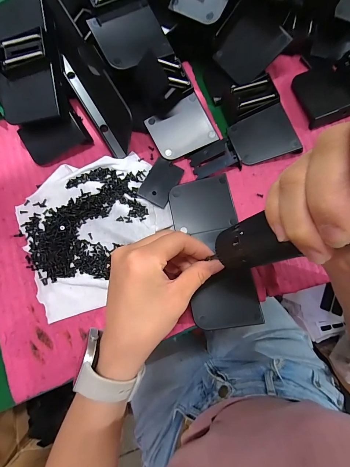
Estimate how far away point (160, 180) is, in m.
0.318
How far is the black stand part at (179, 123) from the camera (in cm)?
32.4
